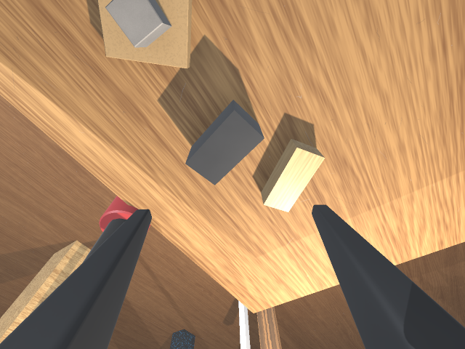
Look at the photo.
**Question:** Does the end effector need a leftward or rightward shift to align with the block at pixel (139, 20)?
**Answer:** left

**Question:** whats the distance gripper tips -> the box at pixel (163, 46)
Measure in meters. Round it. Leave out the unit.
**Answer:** 0.23

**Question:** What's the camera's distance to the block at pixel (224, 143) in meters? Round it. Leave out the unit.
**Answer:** 0.28

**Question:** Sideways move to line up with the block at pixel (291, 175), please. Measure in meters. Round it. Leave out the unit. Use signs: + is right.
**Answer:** +0.10

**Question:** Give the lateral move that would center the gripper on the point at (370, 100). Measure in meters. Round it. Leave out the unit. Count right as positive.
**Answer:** +0.21

